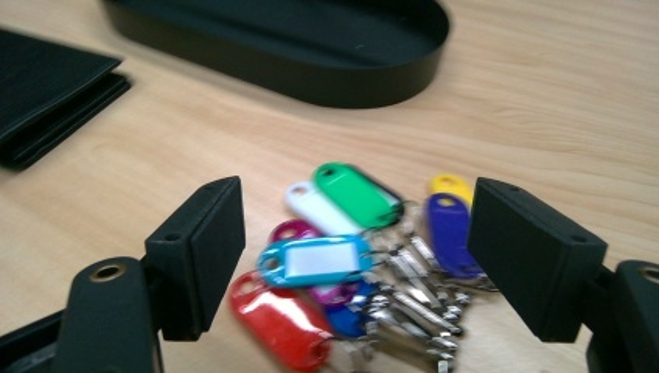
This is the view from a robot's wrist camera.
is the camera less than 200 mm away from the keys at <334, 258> yes
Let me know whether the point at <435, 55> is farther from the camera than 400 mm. no
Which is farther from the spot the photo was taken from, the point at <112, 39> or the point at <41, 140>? point at <112, 39>
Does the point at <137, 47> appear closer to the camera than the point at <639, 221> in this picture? no
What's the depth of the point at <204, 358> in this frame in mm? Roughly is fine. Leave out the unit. 123
